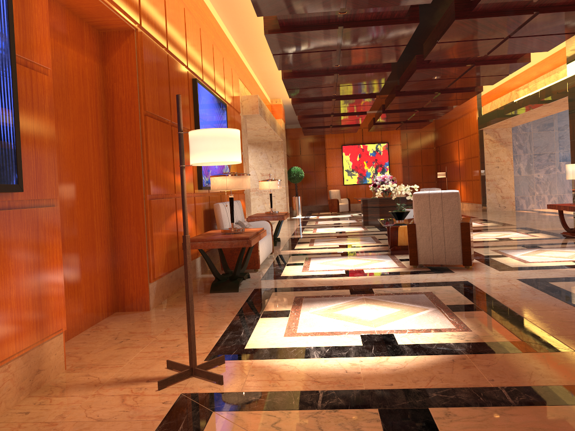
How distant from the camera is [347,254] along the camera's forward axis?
25.8 ft

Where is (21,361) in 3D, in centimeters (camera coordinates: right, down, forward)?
(-145, 91, 271)

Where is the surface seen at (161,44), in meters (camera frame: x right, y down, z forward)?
(-1.35, -1.61, 5.32)

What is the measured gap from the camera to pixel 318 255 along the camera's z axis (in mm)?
7900

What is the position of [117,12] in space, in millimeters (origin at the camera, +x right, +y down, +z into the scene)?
(-1442, -1555, 4225)

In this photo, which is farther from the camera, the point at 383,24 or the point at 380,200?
the point at 380,200

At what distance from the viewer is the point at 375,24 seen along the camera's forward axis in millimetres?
6921

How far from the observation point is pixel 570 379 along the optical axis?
2612mm

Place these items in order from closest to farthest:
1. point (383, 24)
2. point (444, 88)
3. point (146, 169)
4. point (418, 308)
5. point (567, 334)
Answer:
point (567, 334), point (418, 308), point (146, 169), point (383, 24), point (444, 88)

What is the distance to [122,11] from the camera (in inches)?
170

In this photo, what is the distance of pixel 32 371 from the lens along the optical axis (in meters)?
2.81

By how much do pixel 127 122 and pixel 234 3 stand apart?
4.37m

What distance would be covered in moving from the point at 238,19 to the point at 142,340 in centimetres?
675

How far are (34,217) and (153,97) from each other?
2.39 meters

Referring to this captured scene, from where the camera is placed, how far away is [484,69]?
9.98 meters

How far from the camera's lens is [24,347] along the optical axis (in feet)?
8.77

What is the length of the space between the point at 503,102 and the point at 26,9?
1405 cm

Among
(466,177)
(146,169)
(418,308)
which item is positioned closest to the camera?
(418,308)

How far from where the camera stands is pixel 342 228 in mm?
12940

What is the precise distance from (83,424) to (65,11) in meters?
3.18

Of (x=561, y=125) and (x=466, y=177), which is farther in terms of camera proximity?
(x=466, y=177)

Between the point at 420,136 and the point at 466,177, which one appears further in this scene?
the point at 420,136

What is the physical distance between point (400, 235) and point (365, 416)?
17.7ft
